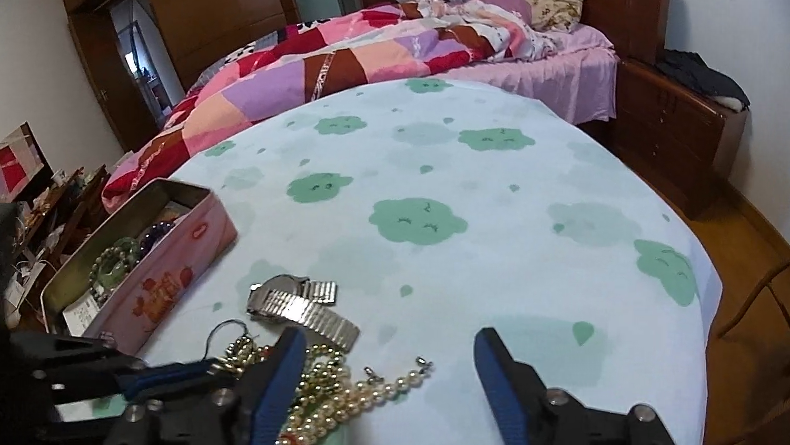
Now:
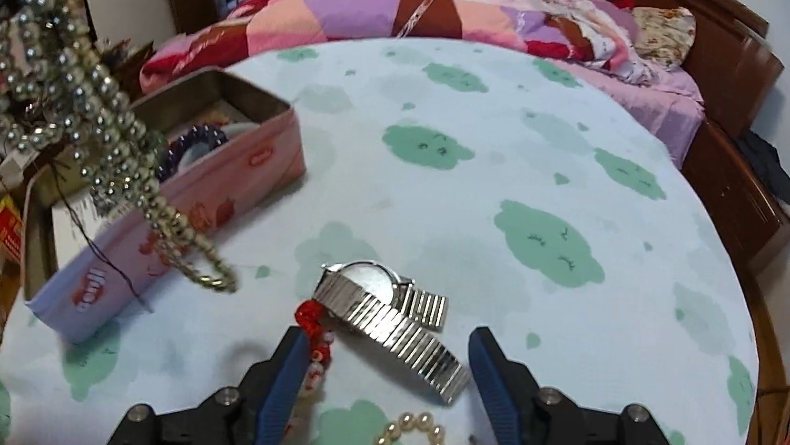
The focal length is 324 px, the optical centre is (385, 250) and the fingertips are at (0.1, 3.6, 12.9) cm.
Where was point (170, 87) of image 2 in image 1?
[127, 202]
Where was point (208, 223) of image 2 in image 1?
[176, 286]
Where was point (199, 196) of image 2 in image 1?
[165, 269]
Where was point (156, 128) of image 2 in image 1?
[127, 235]
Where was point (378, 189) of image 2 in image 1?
[285, 228]
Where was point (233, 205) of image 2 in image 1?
[191, 270]
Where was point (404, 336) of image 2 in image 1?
[312, 314]
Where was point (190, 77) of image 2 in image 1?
[141, 191]
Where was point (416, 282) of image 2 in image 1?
[311, 278]
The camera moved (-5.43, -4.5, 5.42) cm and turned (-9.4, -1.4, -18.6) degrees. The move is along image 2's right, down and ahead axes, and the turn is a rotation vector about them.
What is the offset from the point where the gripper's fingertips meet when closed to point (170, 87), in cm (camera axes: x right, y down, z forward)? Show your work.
Same point in image 1: (127, 202)
Lens distortion: noticeable, but triangulation still works here
Without the rotation = (127, 202) rotated by (9.4, 1.4, 18.6) degrees = (163, 65)
Disparity in y = 65 - 87 = -22 px
Pixels from centre = 65 - 250 = -185 px
Depth = (focal length * move down - pixels from centre * move ahead) / disparity = (324 * (-4.5) - (-185) * 5.42) / (-22) = (-1458 - (-1002.7)) / (-22) = -455.3 / (-22) = 20.7 cm
Right of the camera ≈ -18.5 cm
Down from the camera ≈ -14.2 cm
From the fingertips = (right, down, depth) - fingertips = (-18.5, -14.2, 20.7) - (0.1, 3.6, 12.9) = (-18.6, -17.8, 7.8) cm
Would closing now pinch that exact spot? no
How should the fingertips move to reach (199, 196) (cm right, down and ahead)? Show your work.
Same point in image 1: (165, 269)
Lens distortion: too large to triangulate
Estimated depth ≈ 15.0 cm
Right of the camera ≈ -9.9 cm
Down from the camera ≈ -2.9 cm
From the fingertips = (right, down, depth) - fingertips = (-9.9, -2.9, 15.0) - (0.1, 3.6, 12.9) = (-10.0, -6.5, 2.1) cm
Would closing now pinch that exact spot? no
